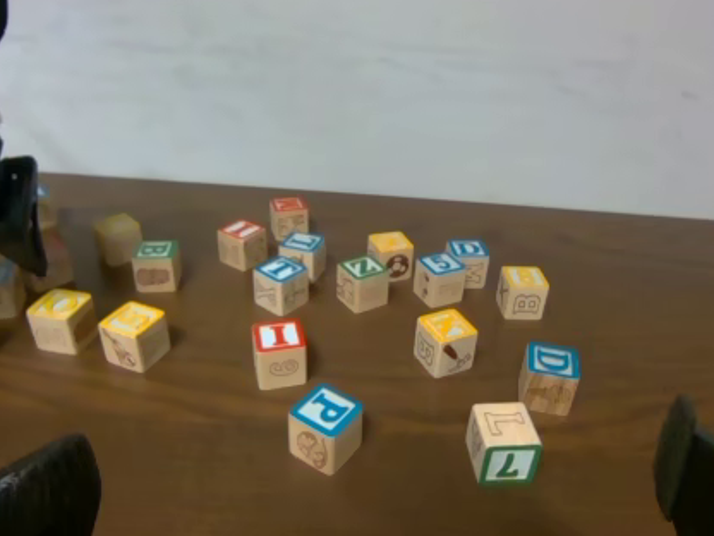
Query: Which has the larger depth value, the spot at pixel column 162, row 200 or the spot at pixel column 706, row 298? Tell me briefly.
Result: The spot at pixel column 162, row 200, I'd say.
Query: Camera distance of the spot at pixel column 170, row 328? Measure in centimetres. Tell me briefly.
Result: It's 39.9 centimetres away.
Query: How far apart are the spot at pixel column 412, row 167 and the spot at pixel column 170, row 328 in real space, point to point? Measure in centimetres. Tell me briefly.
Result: About 32.1 centimetres, straight-line.
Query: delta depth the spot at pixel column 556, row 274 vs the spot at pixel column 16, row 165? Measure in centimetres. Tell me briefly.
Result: by 14.2 centimetres
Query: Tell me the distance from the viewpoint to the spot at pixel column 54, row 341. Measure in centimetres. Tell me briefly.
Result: Close to 36.5 centimetres.
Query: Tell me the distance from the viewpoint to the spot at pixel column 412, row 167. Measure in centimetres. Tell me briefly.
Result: Close to 60.5 centimetres.
